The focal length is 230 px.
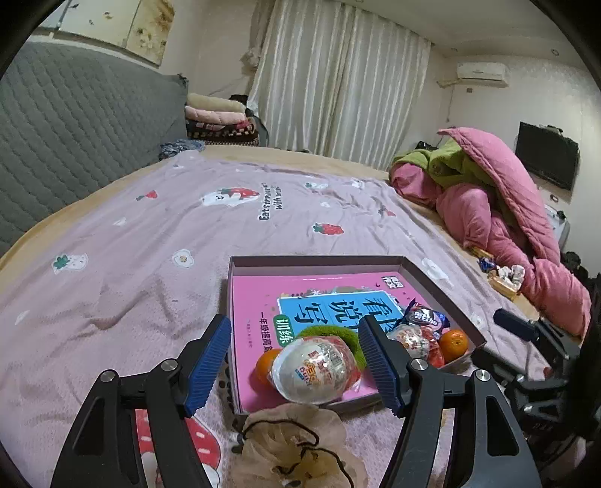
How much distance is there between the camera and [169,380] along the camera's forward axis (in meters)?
0.064

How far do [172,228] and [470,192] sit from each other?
853 millimetres

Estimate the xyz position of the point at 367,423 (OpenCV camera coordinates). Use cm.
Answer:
(6.3, 14.8, 16.1)

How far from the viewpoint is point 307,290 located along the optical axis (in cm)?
32.2

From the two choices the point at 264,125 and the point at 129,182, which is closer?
the point at 129,182

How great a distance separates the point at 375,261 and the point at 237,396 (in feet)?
1.008

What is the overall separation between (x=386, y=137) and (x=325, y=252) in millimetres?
2906

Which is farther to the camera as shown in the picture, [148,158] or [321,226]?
[148,158]

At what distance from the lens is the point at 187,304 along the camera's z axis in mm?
258

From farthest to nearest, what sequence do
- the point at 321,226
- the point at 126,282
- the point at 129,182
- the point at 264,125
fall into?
1. the point at 264,125
2. the point at 129,182
3. the point at 321,226
4. the point at 126,282

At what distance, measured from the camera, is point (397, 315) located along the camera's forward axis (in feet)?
0.964

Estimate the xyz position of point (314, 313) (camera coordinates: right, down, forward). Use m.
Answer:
(0.021, 0.070, 0.281)

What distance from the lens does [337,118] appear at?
7.824 ft

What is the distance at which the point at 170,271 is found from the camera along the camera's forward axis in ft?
0.943

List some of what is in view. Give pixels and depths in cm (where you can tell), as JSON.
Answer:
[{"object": "green ring", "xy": [331, 330]}, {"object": "pink-sheeted bed", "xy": [150, 240], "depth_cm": 33.9}, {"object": "pink book", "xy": [255, 300], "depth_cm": 28.9}, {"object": "wrapped toy egg", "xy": [314, 370], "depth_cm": 13.9}, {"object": "shallow box", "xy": [433, 296], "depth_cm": 32.0}]

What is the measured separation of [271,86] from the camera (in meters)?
2.080

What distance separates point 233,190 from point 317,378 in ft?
1.907

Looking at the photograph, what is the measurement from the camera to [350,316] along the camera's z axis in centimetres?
28.4
